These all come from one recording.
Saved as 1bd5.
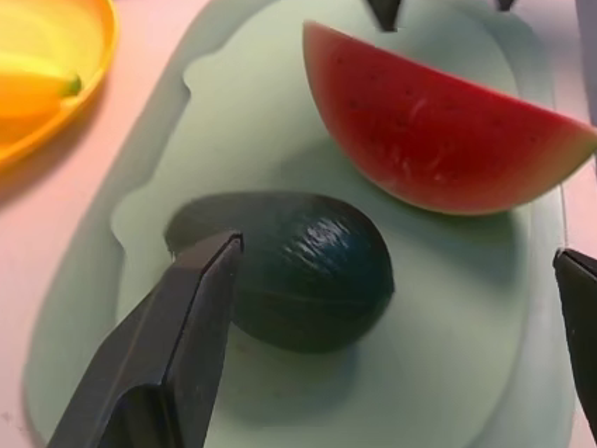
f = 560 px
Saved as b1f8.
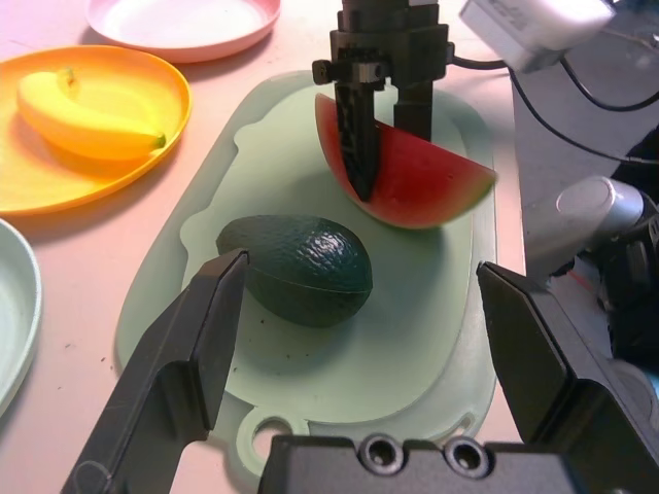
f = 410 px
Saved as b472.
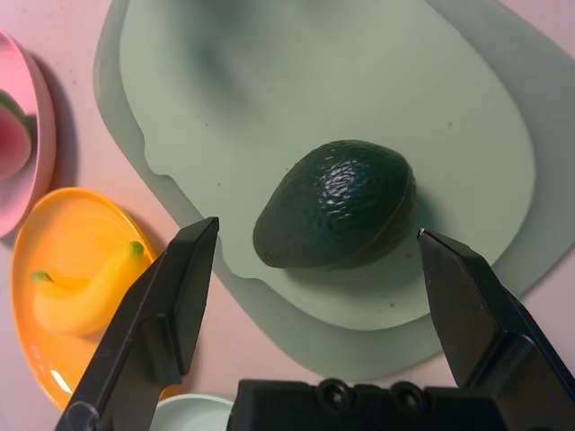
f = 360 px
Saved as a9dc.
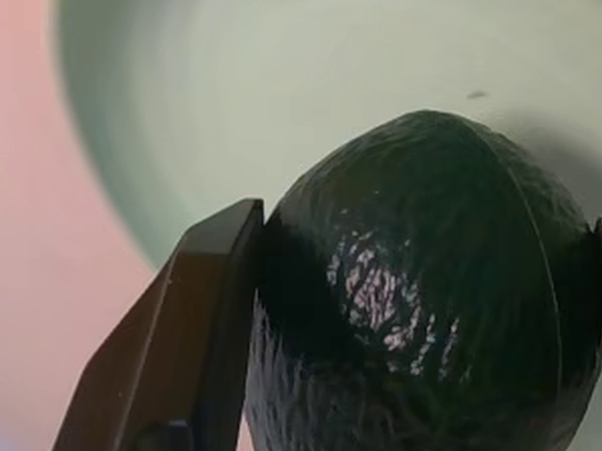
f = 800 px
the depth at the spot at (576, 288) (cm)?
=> That's 11.1 centimeters.
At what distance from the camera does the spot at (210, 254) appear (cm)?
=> Its depth is about 10.5 centimeters.
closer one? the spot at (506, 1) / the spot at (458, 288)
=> The spot at (458, 288) is nearer the lens.
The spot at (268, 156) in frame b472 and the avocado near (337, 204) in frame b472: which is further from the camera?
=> the spot at (268, 156) in frame b472
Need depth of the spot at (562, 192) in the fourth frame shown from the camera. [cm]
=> Looks like 11.7 centimeters.
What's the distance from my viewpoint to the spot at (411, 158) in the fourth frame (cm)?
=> I'd say 11.2 centimeters.
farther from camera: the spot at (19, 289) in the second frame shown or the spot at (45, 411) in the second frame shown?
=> It's the spot at (19, 289) in the second frame shown.
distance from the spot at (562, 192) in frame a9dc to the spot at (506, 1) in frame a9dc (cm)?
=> My estimate is 3.4 centimeters.
